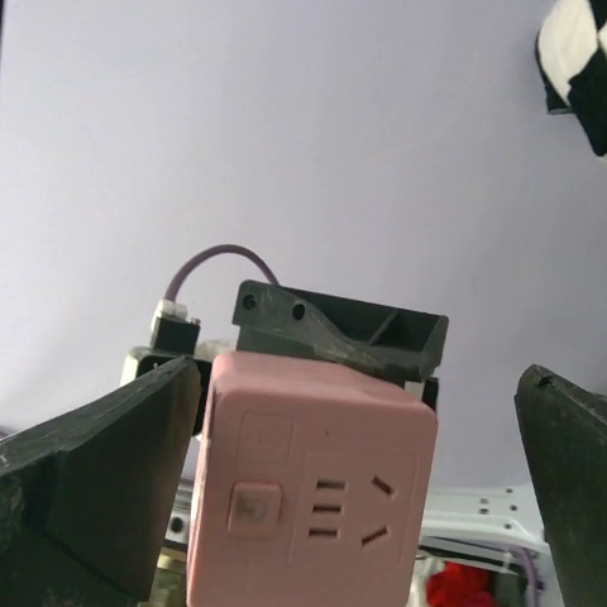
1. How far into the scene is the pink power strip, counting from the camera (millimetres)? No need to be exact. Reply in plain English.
Somewhere near 132 mm.
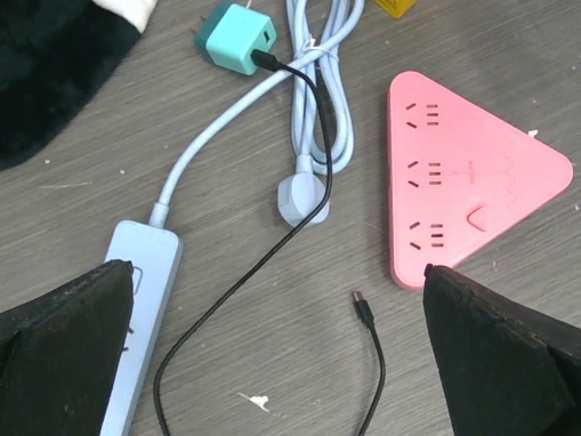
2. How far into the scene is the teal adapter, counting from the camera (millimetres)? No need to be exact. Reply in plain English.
Somewhere near 346 mm.
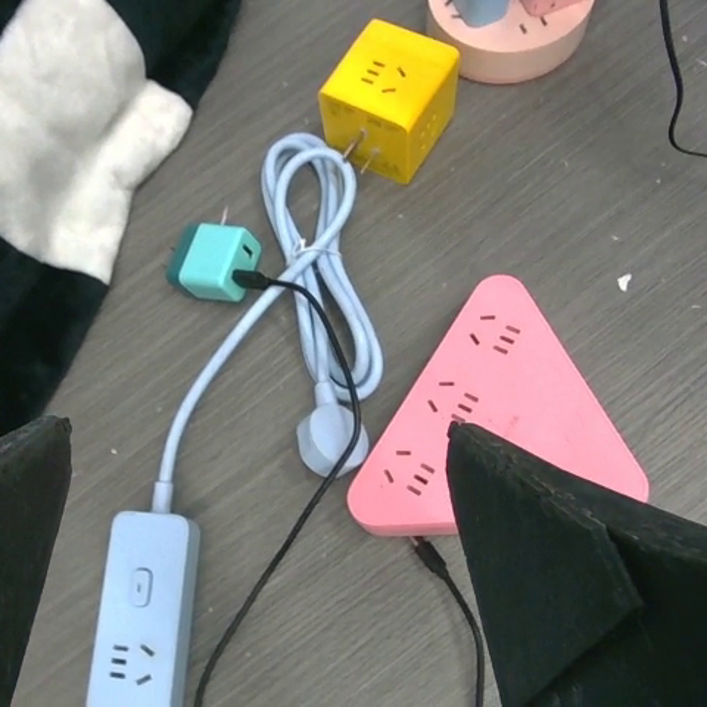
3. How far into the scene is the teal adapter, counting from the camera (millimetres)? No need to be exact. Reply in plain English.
Somewhere near 370 mm.
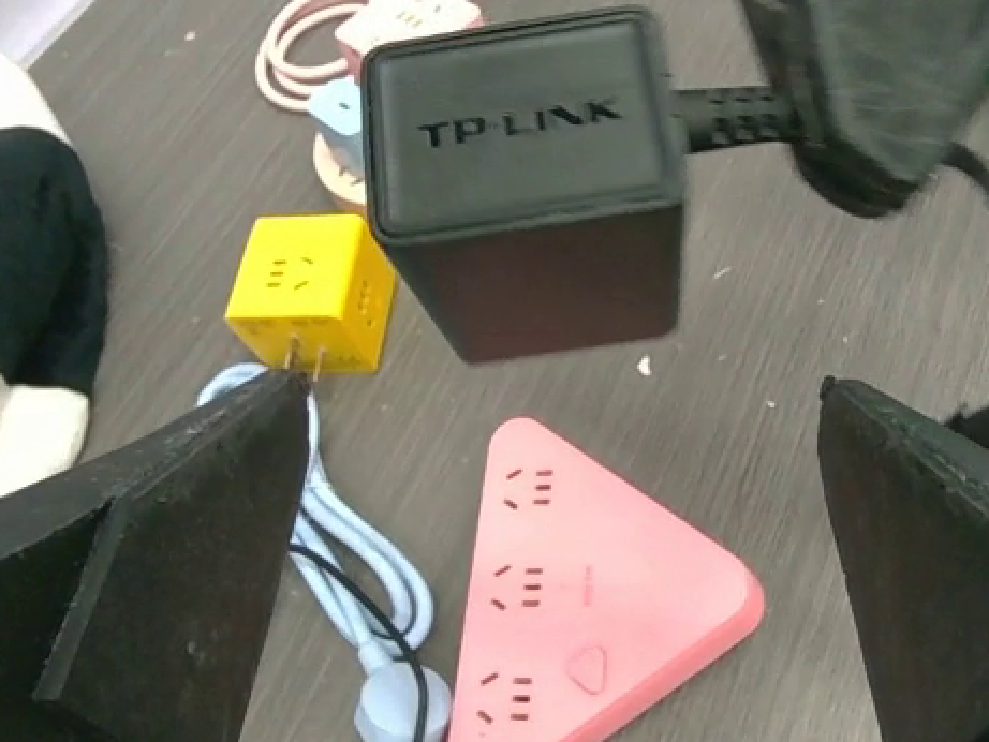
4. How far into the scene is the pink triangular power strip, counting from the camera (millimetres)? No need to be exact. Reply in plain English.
Somewhere near 356 mm.
